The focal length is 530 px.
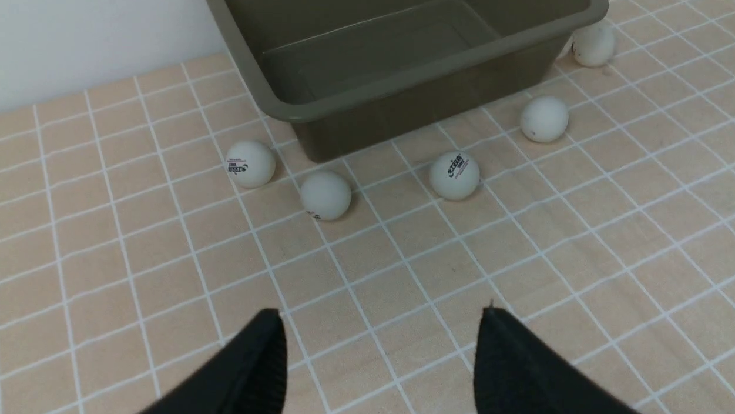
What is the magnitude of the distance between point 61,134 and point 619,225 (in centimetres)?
49.1

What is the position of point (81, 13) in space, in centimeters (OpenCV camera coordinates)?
(-25.6, -17.3, 48.1)

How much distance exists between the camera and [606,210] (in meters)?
0.43

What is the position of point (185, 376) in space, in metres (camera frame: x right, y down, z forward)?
(-0.121, 0.113, 0.353)

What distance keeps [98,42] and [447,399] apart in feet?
1.46

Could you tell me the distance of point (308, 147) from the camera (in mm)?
435

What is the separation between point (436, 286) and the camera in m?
0.39

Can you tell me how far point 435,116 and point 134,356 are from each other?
305 mm

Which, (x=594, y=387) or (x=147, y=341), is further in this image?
(x=147, y=341)

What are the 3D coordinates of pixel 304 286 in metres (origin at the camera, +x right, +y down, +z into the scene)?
(-0.047, 0.059, 0.392)

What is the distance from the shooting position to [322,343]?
36.5 centimetres

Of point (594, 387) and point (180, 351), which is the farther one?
point (180, 351)

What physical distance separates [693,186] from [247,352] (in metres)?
0.46

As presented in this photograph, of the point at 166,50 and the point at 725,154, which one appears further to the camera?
the point at 166,50

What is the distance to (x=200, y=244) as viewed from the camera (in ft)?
1.36

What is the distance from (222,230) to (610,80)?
0.39 meters

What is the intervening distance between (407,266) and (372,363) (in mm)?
79

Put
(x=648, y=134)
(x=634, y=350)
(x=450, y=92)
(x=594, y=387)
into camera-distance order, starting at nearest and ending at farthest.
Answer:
(x=594, y=387), (x=634, y=350), (x=450, y=92), (x=648, y=134)

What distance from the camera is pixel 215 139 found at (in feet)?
1.59

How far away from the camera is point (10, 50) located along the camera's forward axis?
0.48 m

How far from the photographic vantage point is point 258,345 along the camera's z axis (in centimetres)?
9.6

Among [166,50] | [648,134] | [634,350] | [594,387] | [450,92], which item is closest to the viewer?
[594,387]

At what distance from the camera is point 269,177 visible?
1.444 ft
